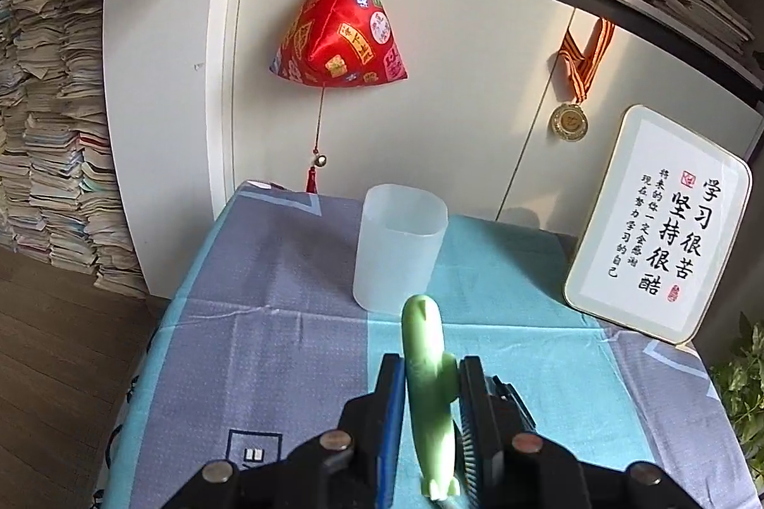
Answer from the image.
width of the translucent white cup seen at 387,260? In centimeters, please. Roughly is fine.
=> 6 cm
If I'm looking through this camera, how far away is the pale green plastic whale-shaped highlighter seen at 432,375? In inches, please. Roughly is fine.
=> 5 in
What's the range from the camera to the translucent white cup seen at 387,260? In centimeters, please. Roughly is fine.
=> 30 cm
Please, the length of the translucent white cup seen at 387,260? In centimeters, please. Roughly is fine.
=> 11 cm
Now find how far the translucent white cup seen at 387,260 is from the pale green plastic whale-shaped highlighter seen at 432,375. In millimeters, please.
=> 194 mm
